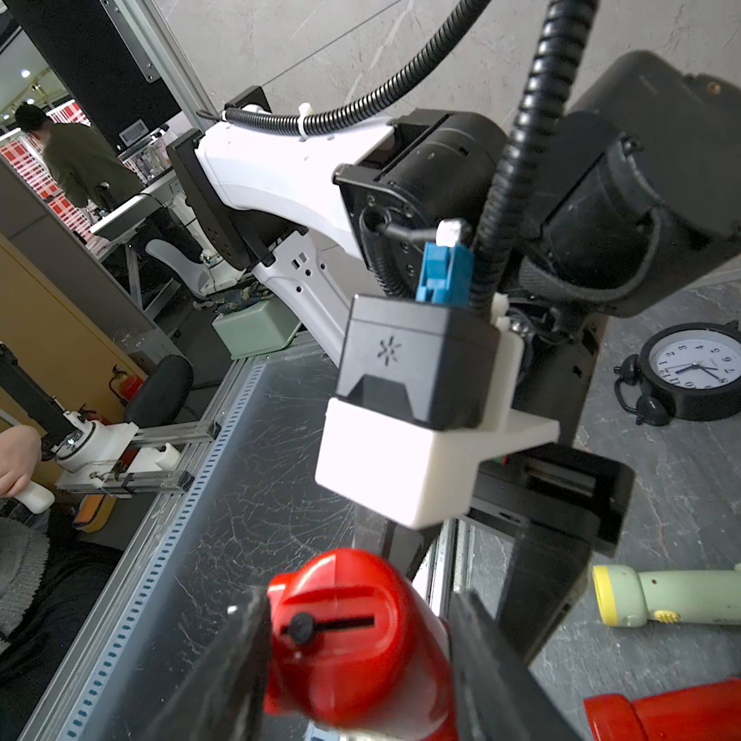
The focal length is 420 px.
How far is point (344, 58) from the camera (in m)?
0.556
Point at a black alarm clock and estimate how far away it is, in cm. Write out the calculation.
Position in the image: (701, 368)
Endpoints: (689, 323), (699, 420)
Apparent span = √((699 − 689)² + (420 − 323)²) = 98 px
Real span ≈ 10.8 cm
Distance from the camera = focal length × real span ÷ apparent span = 420 × 10.8 ÷ 98 = 46.3 cm
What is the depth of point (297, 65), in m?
0.575
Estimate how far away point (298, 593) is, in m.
0.092
